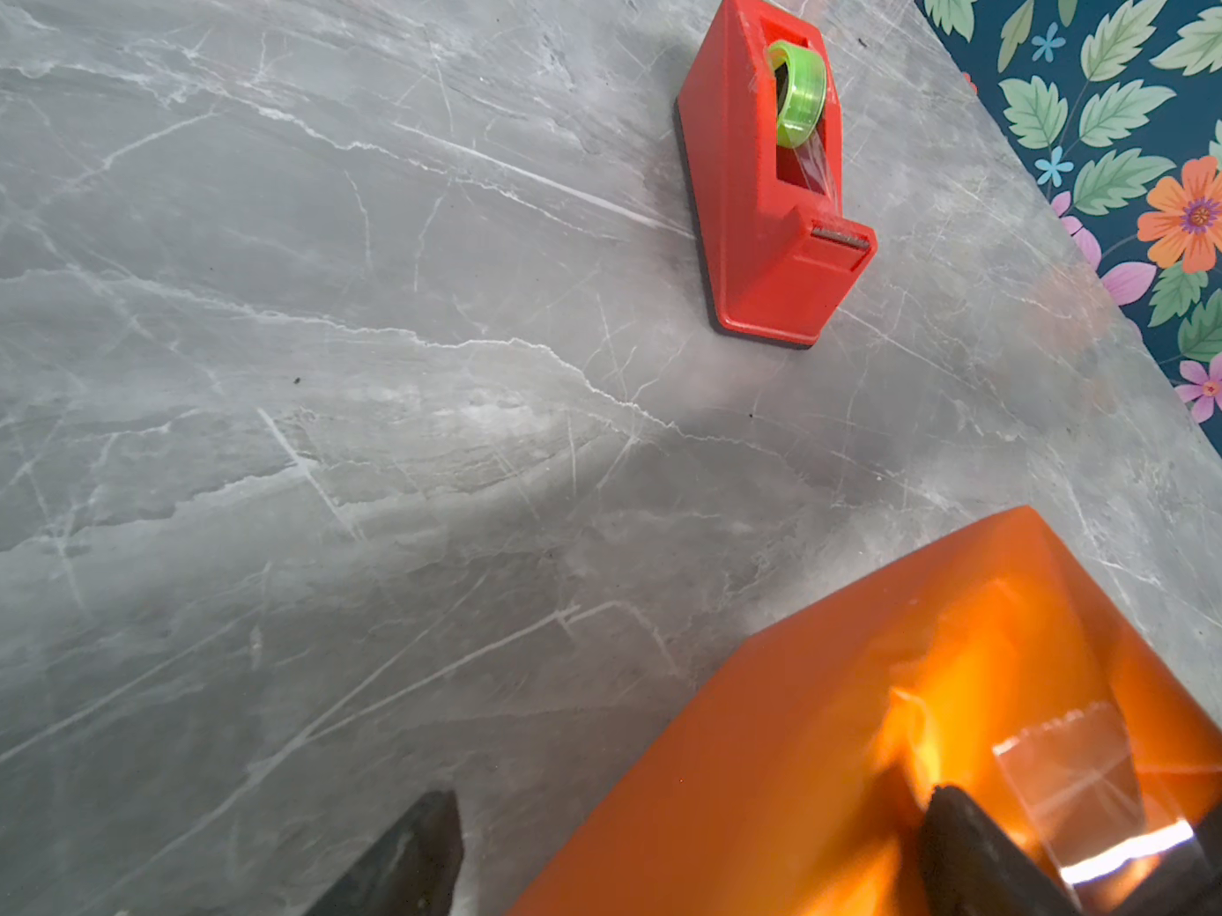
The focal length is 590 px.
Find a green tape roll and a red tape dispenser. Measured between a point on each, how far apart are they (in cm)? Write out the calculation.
Green tape roll: pixel (796, 64), depth: about 27.6 cm
Red tape dispenser: pixel (790, 254), depth: about 25.7 cm
Gap across the image: about 9.1 cm
Depth gap = 27.6 - 25.7 = 1.9 cm
Total distance = sqrt(gap across the image^2 + depth gap^2) = sqrt(9.1^2 + 1.9^2) = 9.3 cm
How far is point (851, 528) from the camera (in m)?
0.29
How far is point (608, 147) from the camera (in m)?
0.31
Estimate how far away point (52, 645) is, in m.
0.15
